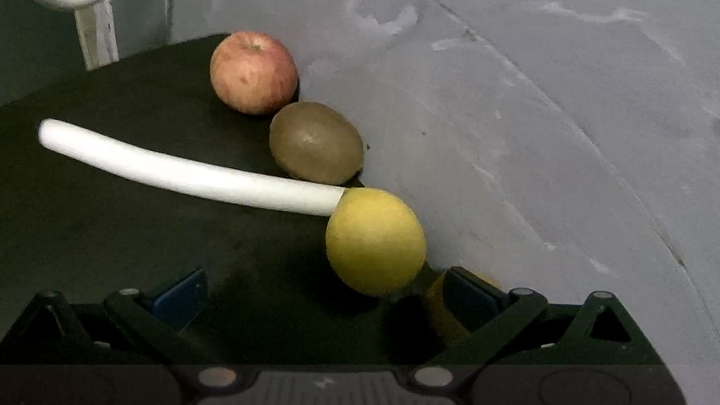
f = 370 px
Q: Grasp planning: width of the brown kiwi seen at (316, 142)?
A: 6.2 cm.
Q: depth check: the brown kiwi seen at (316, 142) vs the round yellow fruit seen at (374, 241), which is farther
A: The brown kiwi.
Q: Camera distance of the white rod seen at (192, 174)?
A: 21.1 cm.
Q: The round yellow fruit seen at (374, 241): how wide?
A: 5.8 cm.
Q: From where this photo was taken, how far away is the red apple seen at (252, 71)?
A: 24.2 cm.
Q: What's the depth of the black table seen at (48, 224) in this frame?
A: 18.7 cm.
